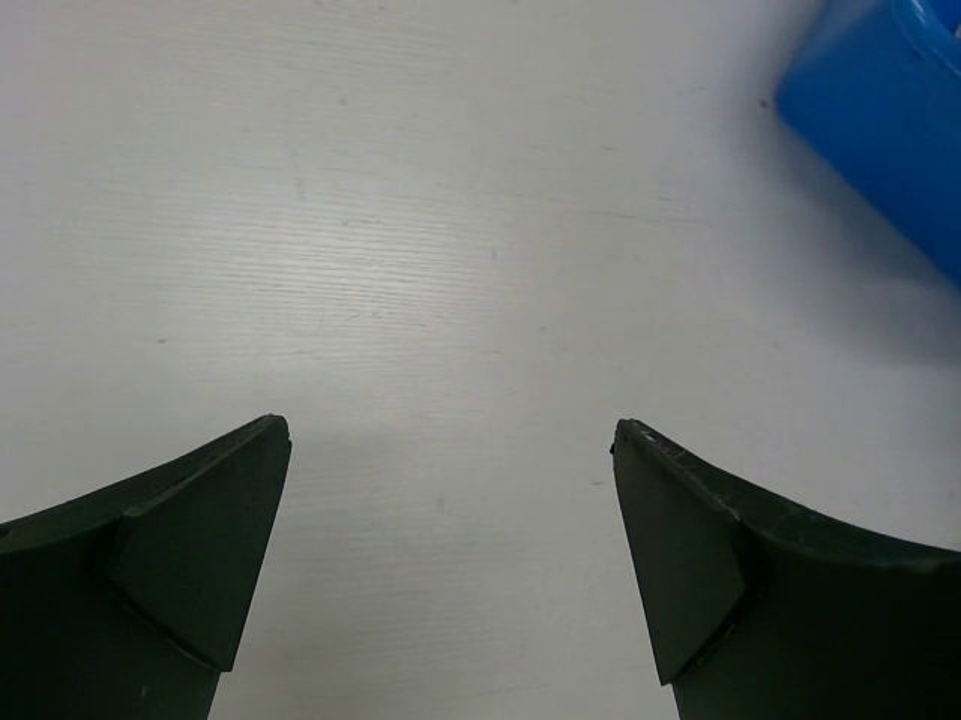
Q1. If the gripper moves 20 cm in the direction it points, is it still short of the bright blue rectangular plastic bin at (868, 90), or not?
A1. yes

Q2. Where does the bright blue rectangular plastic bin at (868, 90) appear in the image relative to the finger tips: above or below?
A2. above

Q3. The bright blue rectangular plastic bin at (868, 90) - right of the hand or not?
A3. yes

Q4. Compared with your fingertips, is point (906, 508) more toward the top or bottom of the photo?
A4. bottom

